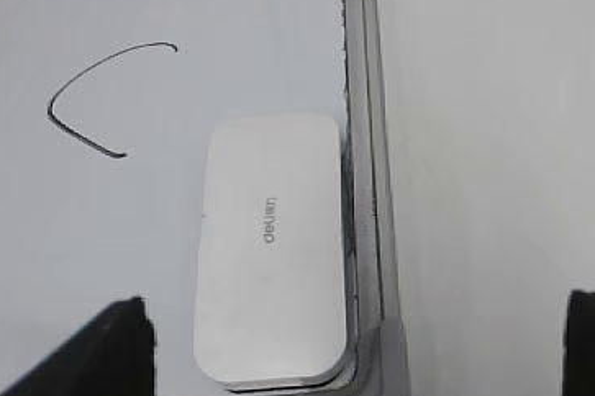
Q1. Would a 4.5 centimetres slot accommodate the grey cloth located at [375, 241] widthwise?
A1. Not in the image

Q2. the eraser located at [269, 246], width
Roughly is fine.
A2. 6 centimetres

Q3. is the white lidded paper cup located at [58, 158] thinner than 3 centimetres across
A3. No white lidded paper cup in this image

